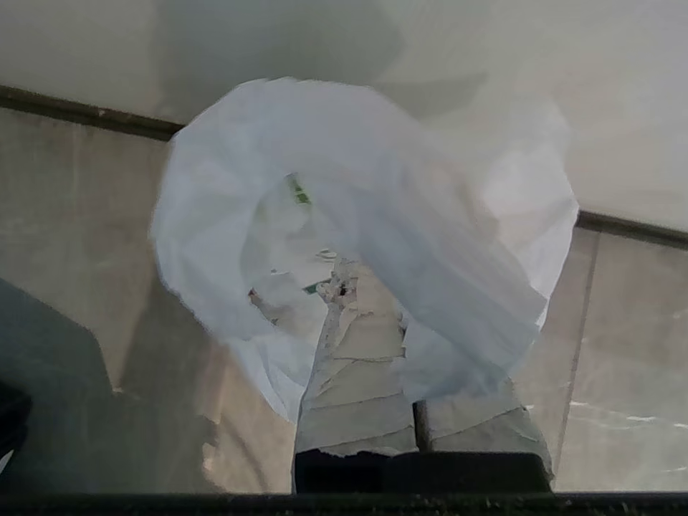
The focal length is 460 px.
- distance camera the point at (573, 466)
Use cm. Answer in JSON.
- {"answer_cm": 56.8}
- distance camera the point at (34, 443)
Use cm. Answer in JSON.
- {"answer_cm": 50.9}
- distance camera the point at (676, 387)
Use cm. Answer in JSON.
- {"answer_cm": 58.8}
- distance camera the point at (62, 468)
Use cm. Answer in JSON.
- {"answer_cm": 51.0}
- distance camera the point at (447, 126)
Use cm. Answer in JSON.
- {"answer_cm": 36.1}
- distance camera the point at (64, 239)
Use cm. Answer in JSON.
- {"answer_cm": 52.0}
